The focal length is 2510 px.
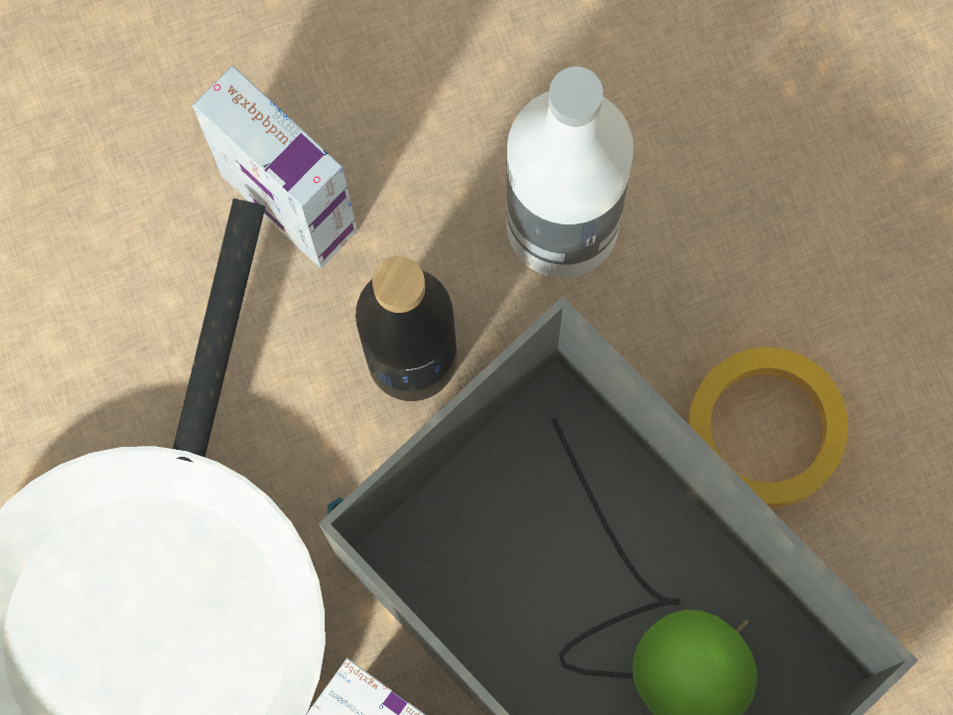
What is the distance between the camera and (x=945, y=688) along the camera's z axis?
1.630 metres

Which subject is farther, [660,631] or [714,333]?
[714,333]

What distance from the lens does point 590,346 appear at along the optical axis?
1.530 meters

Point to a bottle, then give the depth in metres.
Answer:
(567, 176), 1.475 metres

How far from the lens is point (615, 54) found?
1.714 m

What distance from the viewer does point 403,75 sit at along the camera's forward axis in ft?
5.617

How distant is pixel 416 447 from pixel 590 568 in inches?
7.79

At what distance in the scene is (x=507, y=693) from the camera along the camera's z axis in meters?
1.629

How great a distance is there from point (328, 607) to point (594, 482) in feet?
0.633

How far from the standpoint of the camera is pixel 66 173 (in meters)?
1.701

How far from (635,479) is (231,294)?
291 mm

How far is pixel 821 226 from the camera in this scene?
1689 millimetres

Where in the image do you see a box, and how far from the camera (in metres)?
(277, 166), 1.526 metres

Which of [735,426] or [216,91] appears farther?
[735,426]

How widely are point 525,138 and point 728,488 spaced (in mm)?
243

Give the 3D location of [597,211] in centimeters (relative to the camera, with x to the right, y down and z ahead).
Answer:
(7.3, -8.9, 152.0)

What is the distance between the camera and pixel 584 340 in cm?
153.1

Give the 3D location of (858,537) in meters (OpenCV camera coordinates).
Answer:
(0.251, 0.118, 1.650)
